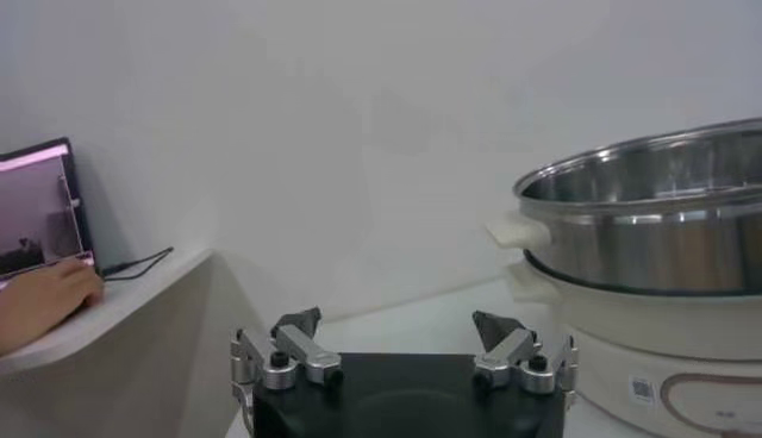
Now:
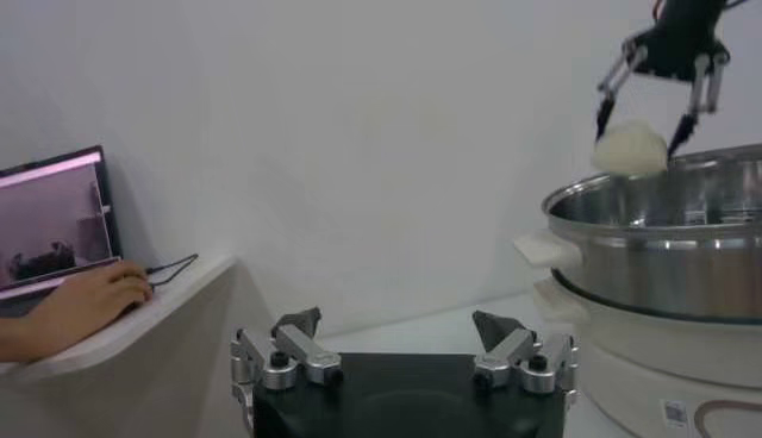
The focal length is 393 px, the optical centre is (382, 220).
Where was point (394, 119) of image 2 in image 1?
[370, 106]
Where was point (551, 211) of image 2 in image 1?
[523, 193]
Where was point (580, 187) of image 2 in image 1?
[552, 170]
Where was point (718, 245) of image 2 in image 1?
[682, 218]
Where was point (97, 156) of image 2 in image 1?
[64, 148]
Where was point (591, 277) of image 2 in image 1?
[560, 256]
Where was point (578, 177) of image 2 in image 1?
[550, 161]
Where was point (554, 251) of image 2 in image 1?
[523, 231]
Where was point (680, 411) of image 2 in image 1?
[646, 386]
